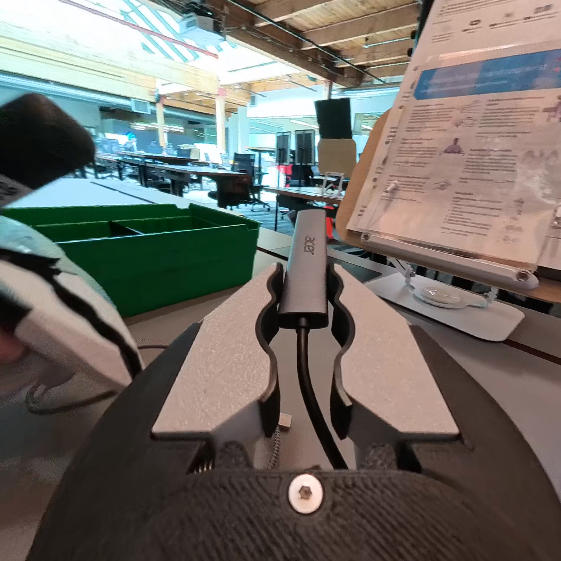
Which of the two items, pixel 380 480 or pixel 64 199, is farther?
pixel 64 199

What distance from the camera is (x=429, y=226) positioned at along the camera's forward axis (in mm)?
367

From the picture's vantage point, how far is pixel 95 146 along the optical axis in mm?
214

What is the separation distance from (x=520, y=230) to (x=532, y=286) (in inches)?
2.61

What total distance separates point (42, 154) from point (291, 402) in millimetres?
247

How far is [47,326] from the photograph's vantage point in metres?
0.16

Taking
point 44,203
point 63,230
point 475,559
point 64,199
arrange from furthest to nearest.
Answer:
point 64,199 > point 44,203 > point 63,230 > point 475,559

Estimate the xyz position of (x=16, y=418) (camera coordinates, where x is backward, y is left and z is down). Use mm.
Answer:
(-229, 192, 103)

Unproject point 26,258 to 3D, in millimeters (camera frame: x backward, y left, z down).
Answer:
(-196, 155, -13)

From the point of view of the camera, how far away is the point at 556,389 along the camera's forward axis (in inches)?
10.73

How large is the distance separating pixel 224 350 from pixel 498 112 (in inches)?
18.41

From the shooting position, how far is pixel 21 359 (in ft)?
0.56

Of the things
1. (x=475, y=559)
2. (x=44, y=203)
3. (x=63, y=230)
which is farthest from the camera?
(x=44, y=203)

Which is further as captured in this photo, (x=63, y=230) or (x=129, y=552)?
(x=63, y=230)

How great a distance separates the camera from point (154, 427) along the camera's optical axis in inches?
2.57

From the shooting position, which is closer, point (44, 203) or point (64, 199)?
point (44, 203)

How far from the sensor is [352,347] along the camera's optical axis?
8.2 cm

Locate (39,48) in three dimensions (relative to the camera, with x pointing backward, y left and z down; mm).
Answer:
(-5114, 3737, -3640)

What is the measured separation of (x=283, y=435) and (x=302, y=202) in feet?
7.40

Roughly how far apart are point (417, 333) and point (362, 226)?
0.35m

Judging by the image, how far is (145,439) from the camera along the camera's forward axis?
6.3cm

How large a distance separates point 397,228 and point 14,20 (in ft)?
23.37

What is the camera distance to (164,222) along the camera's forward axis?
568 millimetres
